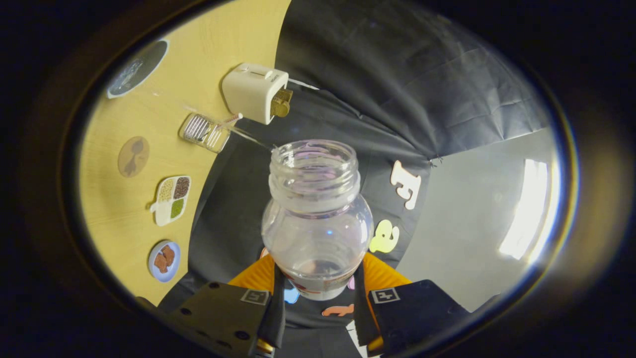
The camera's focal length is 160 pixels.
Farther one, the point at <401, 81> or the point at <429, 149>?
Answer:
The point at <429, 149>.
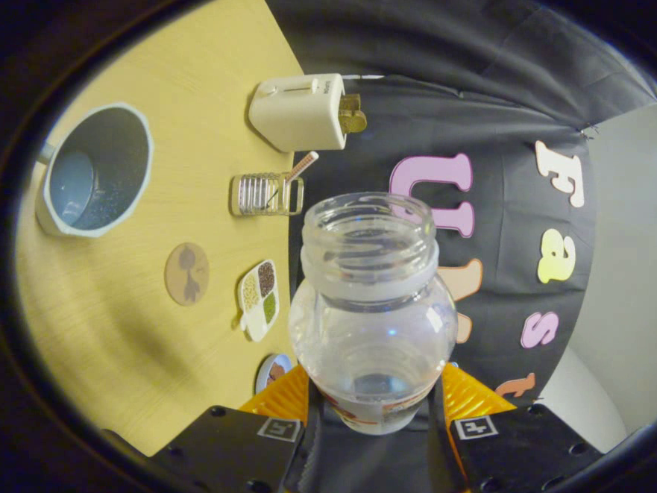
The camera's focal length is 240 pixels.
Farther one, the point at <357, 145> or the point at <231, 124>?
Answer:
The point at <357, 145>.
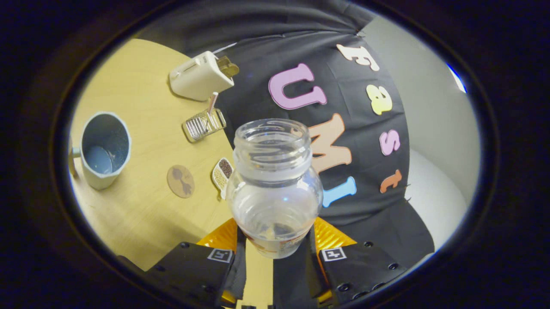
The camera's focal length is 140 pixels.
Farther one, the point at <354, 178> or the point at <280, 161>?
Answer:
The point at <354, 178>.
